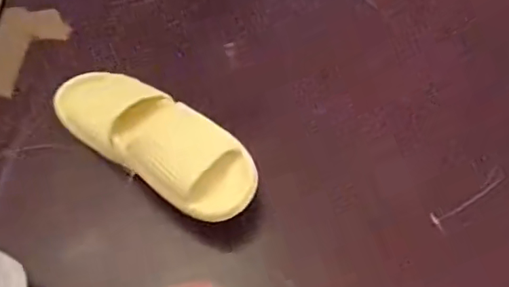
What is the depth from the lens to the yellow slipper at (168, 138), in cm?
63.7
